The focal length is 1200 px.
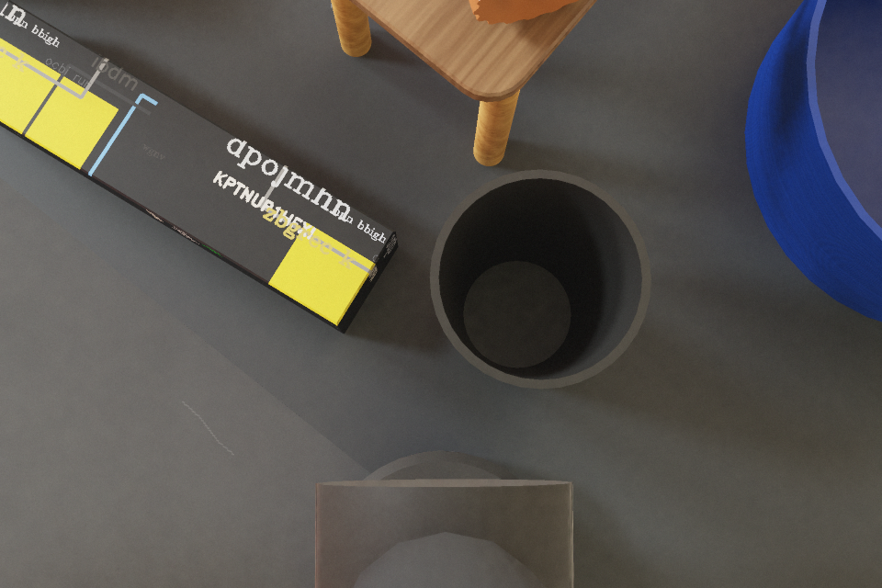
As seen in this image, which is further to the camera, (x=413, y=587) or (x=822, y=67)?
(x=822, y=67)

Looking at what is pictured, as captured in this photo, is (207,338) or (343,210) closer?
(343,210)

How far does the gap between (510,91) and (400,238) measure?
13.5 cm

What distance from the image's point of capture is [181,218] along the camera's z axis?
0.48 metres

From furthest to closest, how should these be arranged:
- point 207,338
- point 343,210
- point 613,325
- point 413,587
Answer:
point 207,338, point 343,210, point 613,325, point 413,587

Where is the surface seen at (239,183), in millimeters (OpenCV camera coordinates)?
(-80, -44, 479)

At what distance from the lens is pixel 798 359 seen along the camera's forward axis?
51.1 centimetres

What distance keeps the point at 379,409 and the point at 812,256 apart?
18.9cm

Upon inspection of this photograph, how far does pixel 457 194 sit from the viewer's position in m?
0.52

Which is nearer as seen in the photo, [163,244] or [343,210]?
[343,210]

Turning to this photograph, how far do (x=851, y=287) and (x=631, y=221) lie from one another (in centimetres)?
13.3

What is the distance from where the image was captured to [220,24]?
20.75 inches

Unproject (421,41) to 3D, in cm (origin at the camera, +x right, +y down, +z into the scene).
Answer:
(-0.6, -8.3, 39.5)

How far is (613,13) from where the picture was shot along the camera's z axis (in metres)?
0.53

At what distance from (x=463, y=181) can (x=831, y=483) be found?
0.20 meters

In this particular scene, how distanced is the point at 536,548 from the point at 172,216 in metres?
0.23

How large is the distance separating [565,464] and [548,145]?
0.449 feet

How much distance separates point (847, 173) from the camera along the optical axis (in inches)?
20.34

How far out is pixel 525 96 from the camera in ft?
1.72

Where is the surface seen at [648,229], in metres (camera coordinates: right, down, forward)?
(0.089, -0.028, 0.517)

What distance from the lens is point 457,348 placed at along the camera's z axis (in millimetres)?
396

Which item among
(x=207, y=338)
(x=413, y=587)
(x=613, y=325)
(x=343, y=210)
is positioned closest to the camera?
(x=413, y=587)

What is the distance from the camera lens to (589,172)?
52.0 cm
